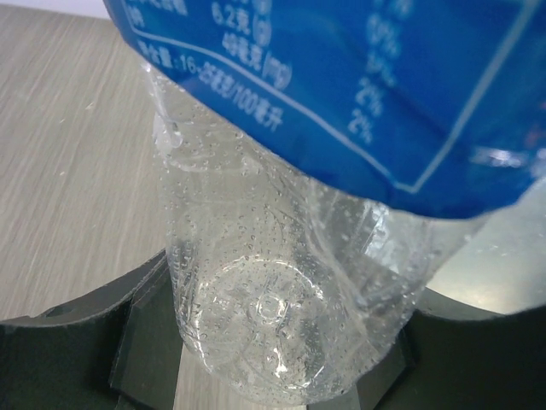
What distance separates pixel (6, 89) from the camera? Somewhere near 47.8cm.
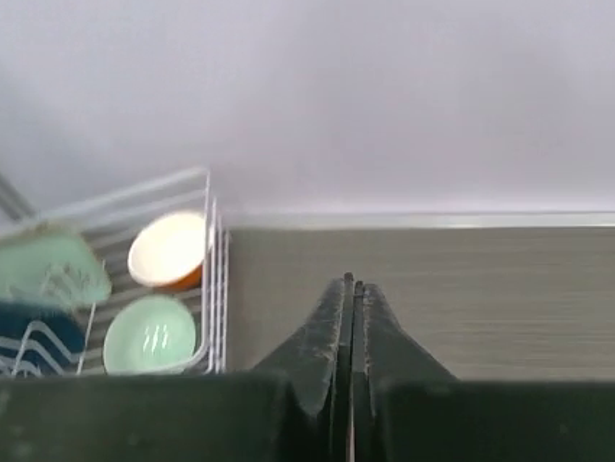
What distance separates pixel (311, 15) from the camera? Somewhere near 59.4cm.
